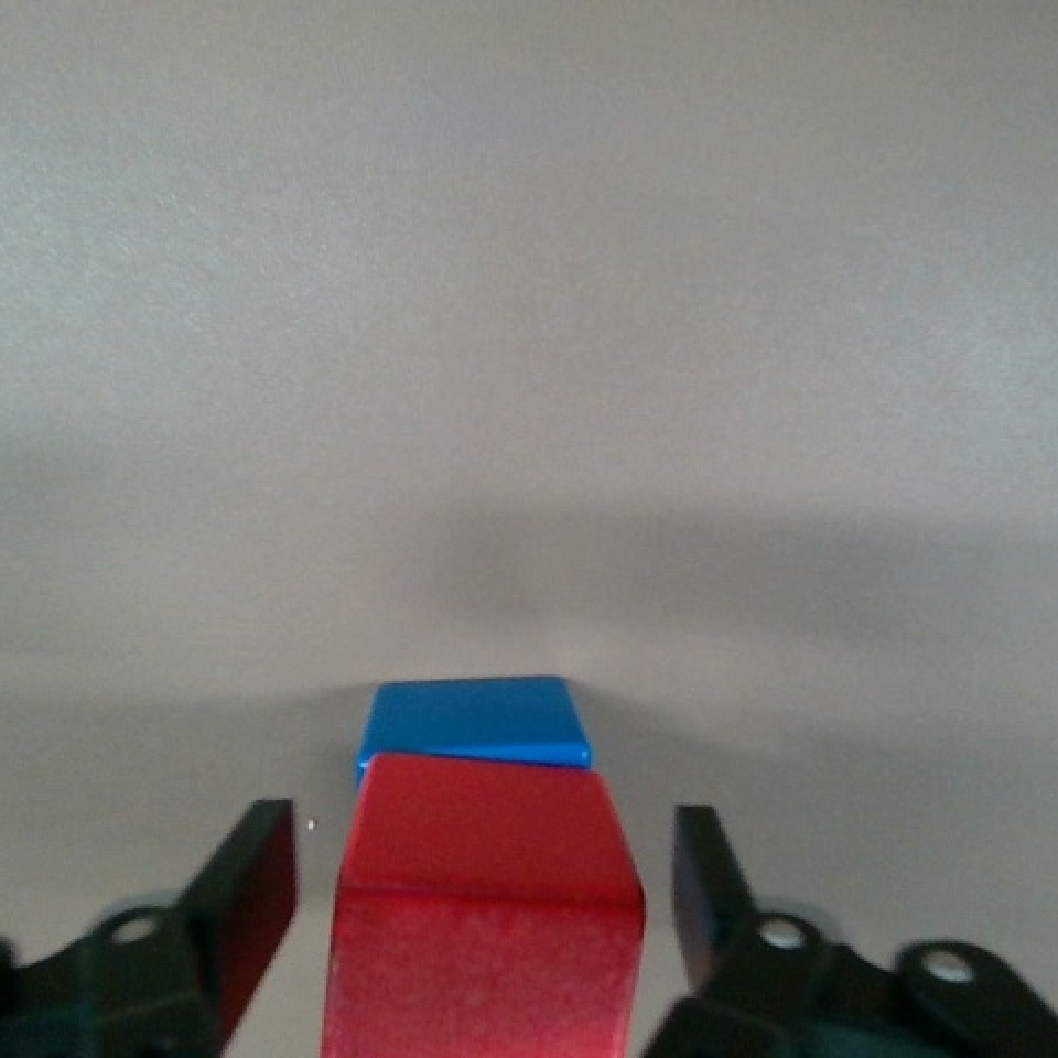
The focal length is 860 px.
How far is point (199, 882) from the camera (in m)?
0.125
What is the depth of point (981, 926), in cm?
24.8
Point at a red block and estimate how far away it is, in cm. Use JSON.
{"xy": [490, 902], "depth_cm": 13.3}
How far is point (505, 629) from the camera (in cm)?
22.5
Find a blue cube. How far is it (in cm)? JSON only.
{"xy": [521, 717], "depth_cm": 19.9}
